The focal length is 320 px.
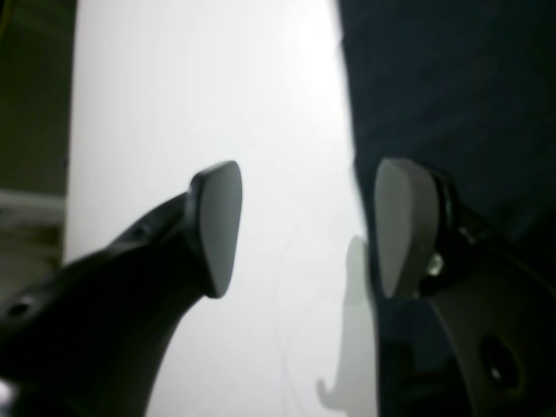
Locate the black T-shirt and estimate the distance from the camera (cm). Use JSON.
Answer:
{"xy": [520, 86], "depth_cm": 14.7}

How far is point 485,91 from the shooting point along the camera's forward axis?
0.522ft

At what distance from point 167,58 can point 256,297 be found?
31.7cm

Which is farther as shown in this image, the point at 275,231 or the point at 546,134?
the point at 275,231

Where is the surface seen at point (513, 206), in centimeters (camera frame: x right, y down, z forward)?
(11.9, -0.1, 14.5)

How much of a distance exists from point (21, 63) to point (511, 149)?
234.0cm

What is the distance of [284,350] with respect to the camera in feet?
0.803

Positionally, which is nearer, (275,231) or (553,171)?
(553,171)

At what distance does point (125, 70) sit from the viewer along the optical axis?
1.607 ft

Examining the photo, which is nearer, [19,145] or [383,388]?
[383,388]

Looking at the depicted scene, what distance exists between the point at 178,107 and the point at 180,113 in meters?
0.011

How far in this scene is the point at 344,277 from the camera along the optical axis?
211mm

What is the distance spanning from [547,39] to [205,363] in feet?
1.164

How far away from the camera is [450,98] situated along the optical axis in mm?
171

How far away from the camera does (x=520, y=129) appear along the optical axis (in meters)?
0.145

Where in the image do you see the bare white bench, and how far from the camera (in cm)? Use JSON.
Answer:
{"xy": [202, 86], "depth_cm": 35.1}

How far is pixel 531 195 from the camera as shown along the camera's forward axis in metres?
0.140

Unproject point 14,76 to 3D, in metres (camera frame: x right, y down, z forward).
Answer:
(-1.367, -0.689, 1.818)

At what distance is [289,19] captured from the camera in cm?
26.7
